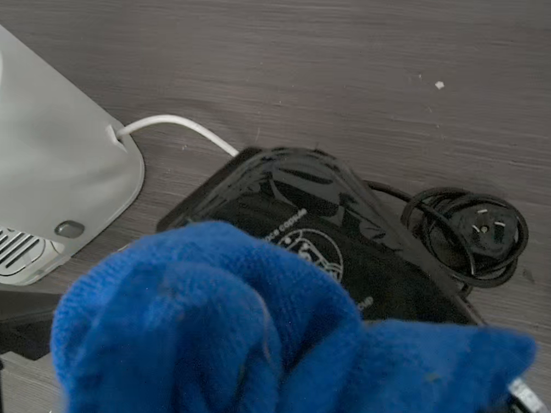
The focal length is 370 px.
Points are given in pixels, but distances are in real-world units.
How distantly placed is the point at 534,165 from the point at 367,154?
14.1 centimetres

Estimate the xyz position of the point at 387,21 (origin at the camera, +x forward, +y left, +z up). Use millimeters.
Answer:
(400, -112, 176)

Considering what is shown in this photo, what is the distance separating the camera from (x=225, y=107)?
403mm

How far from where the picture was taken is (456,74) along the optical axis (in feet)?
1.238

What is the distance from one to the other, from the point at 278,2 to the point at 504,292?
35.2 centimetres

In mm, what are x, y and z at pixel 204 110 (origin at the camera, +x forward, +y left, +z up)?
(406, 80, 98)

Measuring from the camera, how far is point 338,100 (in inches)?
15.26

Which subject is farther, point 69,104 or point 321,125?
point 321,125

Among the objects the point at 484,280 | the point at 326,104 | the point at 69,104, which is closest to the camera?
the point at 69,104

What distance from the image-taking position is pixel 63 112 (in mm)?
271

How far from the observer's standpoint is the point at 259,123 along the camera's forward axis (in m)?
0.394

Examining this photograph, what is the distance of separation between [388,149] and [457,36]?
126 millimetres

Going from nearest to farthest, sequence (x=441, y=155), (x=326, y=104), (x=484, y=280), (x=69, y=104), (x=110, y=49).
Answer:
1. (x=69, y=104)
2. (x=484, y=280)
3. (x=441, y=155)
4. (x=326, y=104)
5. (x=110, y=49)

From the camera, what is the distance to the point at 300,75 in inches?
15.73

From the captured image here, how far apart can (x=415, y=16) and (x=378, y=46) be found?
0.046 metres

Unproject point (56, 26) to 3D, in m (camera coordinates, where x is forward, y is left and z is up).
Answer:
(0.463, 0.283, 0.216)

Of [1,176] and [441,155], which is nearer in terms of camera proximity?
[1,176]

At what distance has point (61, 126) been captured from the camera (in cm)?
26.7

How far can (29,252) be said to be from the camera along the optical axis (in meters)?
0.373

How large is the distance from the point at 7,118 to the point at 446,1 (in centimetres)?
40.5

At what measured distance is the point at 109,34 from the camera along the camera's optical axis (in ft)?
1.470

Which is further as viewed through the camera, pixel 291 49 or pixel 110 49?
pixel 110 49
